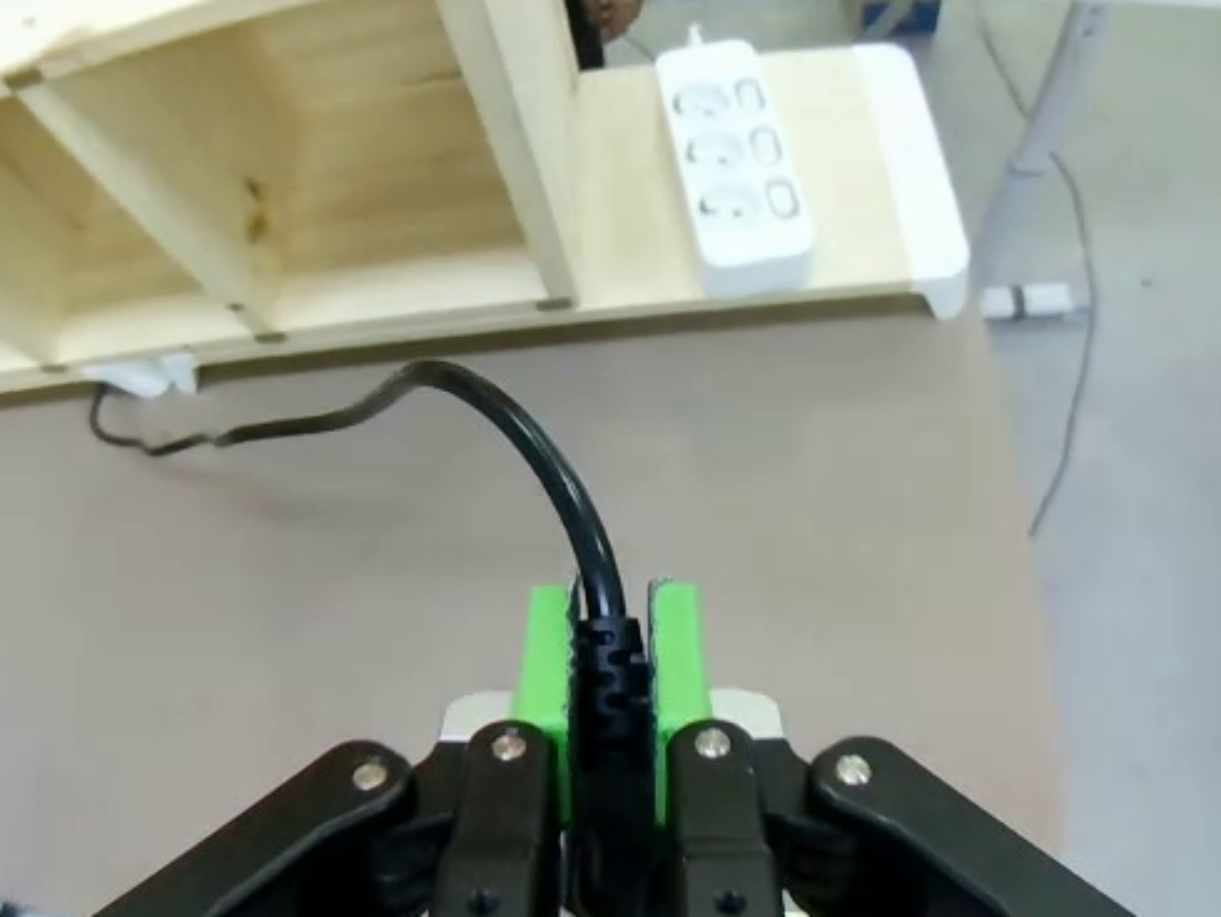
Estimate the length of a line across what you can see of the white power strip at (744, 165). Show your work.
Actual size: about 6.8 cm
Endpoints: (681, 180), (788, 156)
Apparent size = sqrt((788 - 681)^2 + (180 - 156)^2) = 110 px
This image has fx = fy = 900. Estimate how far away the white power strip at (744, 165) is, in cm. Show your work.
Distance from the camera = focal length * actual size / apparent size = 900 * 6.8 / 110 = 55.6 cm
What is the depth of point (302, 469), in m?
0.59
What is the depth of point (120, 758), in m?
0.53
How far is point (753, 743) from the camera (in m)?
0.11
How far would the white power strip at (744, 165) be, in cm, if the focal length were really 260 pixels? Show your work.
Distance from the camera = focal length * actual size / apparent size = 260 * 6.8 / 110 = 16.1 cm
